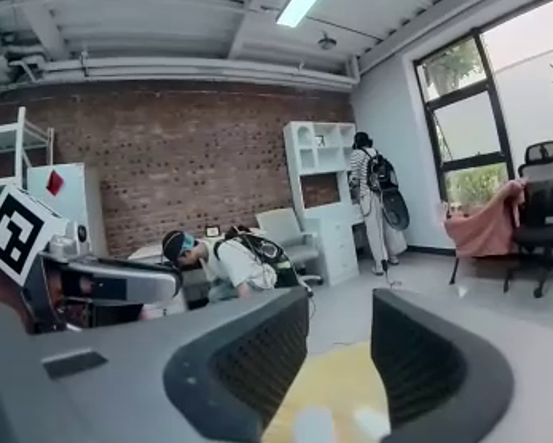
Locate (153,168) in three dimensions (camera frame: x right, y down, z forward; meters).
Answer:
(-1.364, -0.536, 2.580)

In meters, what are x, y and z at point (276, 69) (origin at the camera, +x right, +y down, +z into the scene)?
(-0.072, -1.797, 2.542)

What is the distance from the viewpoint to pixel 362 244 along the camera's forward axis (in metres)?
3.385

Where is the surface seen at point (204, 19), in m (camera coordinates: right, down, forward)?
(-0.872, -2.019, 2.006)

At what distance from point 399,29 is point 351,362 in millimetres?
3421

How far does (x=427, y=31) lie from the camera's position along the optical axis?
186.6 centimetres

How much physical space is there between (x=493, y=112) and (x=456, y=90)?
1.885ft

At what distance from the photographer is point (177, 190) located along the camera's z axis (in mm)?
2681

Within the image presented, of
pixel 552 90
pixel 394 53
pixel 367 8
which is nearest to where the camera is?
pixel 552 90

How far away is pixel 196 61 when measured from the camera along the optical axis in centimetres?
223.5

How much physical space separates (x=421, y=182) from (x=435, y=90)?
1.268 metres

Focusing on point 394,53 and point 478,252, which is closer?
point 478,252

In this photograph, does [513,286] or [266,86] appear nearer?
[513,286]

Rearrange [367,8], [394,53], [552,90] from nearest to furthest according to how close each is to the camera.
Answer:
[552,90]
[367,8]
[394,53]

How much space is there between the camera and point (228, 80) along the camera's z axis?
2.698 metres

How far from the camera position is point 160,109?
8.359 ft

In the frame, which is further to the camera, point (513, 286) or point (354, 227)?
point (354, 227)

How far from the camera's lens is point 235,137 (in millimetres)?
2862

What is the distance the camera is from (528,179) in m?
1.368

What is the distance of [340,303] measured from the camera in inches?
86.07

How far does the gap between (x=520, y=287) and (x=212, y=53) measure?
160.79 inches

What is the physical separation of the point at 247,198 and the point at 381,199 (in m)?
1.568

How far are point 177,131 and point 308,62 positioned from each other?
2092 millimetres
